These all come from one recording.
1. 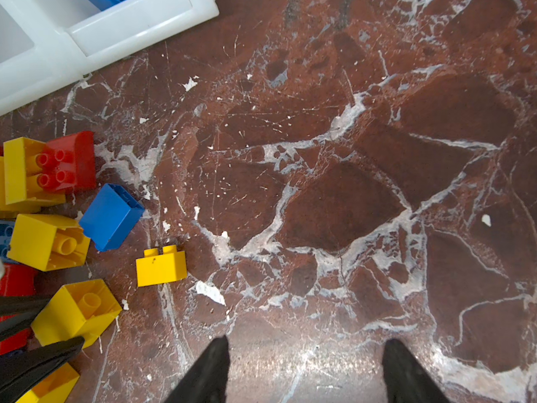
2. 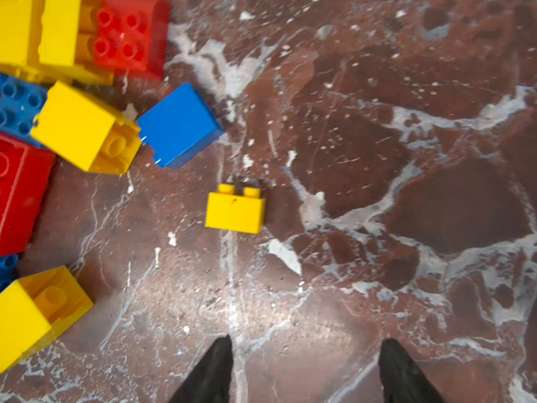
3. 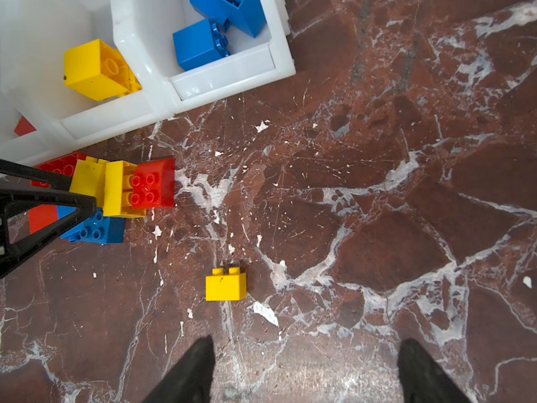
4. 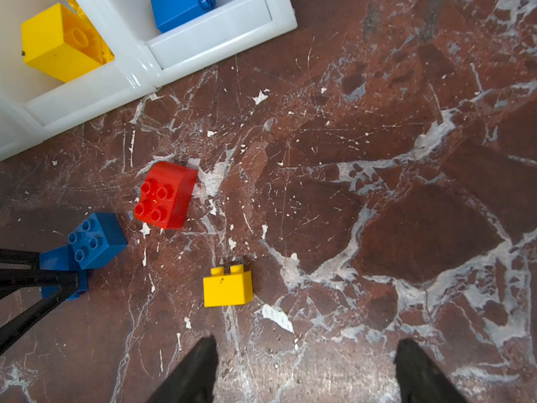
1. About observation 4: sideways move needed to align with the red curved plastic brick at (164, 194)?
103 millimetres to the left or so.
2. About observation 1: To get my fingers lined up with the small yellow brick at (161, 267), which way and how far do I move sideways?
102 millimetres to the left or so.
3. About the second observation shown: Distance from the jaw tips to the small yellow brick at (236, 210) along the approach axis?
Around 83 millimetres forward.
